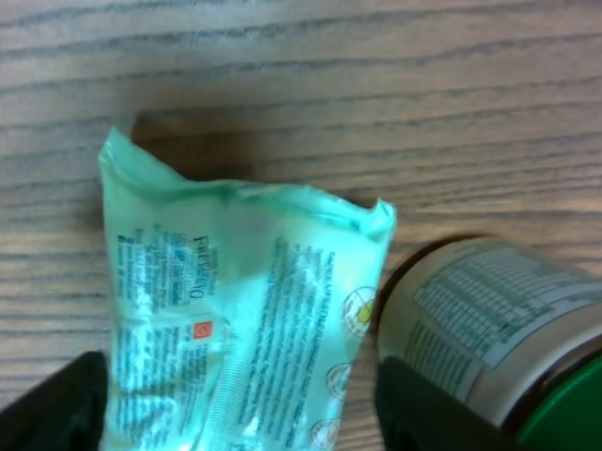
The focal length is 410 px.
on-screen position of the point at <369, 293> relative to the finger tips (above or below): Above.
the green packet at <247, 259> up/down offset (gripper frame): Up: 0.021 m.
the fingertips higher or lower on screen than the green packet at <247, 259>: Lower.
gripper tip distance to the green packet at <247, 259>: 0.027 m.
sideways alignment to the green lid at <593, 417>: Right: 0.070 m.
